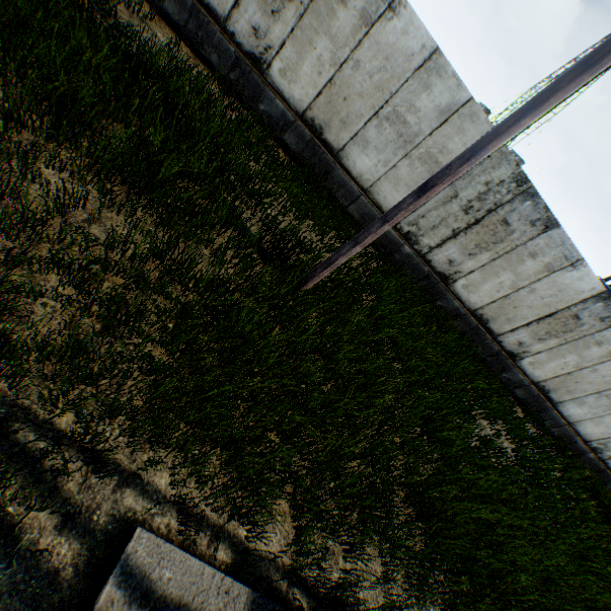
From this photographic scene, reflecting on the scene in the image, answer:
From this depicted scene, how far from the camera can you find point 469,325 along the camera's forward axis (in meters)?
10.2

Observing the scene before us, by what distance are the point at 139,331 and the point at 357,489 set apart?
3.32 metres

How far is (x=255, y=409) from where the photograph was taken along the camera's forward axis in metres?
3.76

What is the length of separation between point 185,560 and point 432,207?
8.51m

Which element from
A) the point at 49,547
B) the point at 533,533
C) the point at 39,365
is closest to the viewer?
the point at 49,547

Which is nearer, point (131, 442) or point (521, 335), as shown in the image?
point (131, 442)

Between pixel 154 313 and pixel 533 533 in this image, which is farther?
pixel 533 533

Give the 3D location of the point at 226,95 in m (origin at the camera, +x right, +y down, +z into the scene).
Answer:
(-1.89, -4.98, 7.64)

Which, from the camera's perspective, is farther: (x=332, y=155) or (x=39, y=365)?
(x=332, y=155)

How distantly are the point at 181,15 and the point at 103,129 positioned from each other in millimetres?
5237

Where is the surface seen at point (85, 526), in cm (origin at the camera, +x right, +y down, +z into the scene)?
(-168, 169, 244)

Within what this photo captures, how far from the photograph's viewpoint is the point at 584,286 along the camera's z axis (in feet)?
28.6

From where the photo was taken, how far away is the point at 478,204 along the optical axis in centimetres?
811

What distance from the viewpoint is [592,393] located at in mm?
10706

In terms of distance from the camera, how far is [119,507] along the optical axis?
2630mm

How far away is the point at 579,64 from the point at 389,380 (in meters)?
4.36

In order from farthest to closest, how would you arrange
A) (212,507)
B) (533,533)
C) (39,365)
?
(533,533), (212,507), (39,365)

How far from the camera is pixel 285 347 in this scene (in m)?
4.92

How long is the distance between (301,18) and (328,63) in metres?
0.97

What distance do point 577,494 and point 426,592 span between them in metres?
8.57

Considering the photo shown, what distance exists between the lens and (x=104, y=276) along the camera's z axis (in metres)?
3.16

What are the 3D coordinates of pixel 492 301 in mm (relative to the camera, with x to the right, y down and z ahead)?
(5446, -120, 9583)

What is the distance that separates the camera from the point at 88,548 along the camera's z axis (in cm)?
239
